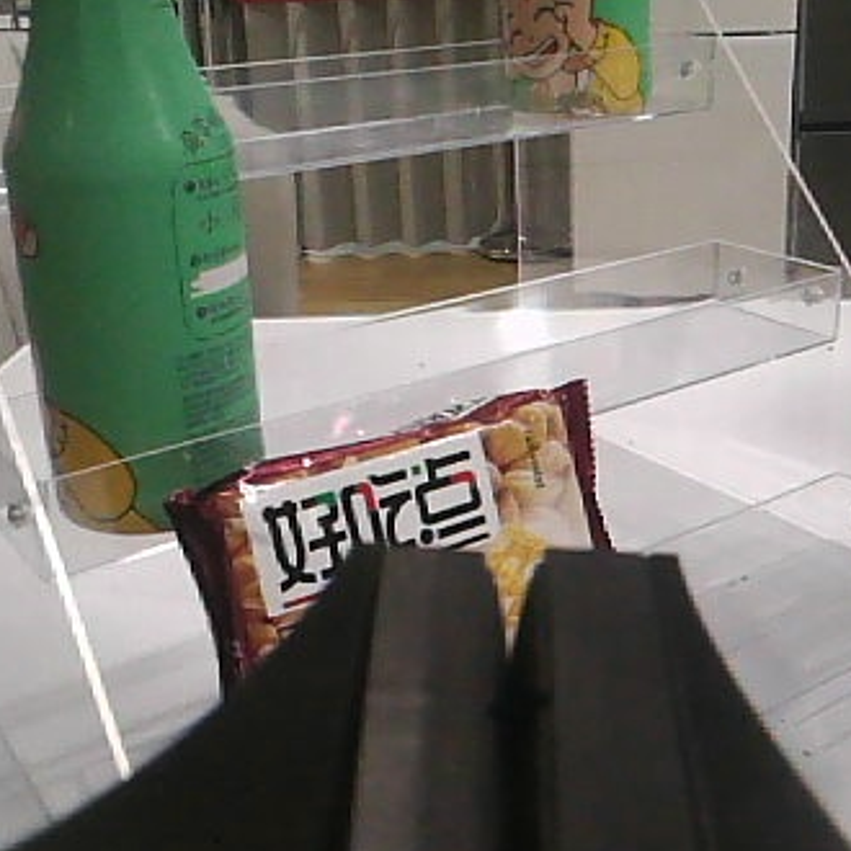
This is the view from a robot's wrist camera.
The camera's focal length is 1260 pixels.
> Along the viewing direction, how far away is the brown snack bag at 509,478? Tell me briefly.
396 millimetres or so.
